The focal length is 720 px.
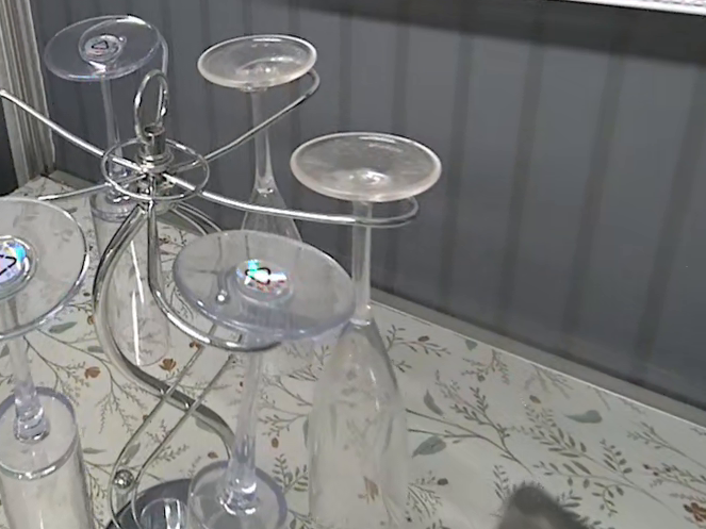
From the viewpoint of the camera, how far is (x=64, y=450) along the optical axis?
343mm

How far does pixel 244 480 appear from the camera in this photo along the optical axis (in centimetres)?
33.5

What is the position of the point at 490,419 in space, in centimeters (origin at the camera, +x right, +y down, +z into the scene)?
(10.2, 11.5, 69.5)

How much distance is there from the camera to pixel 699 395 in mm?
753

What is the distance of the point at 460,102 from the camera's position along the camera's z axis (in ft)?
2.282

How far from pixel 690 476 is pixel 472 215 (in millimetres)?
243

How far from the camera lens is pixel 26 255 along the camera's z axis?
10.67 inches

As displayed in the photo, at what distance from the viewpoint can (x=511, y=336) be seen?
81.0cm

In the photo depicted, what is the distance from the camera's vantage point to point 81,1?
2.734 feet

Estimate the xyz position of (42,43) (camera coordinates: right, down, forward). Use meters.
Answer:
(-0.430, -0.285, 0.905)

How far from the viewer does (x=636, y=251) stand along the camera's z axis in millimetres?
704

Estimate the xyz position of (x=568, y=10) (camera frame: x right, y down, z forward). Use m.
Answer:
(0.163, -0.193, 0.616)

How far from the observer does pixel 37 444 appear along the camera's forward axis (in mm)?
336

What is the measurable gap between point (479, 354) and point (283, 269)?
1.596 feet

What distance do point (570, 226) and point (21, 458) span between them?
1.722ft

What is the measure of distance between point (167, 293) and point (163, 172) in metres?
0.096
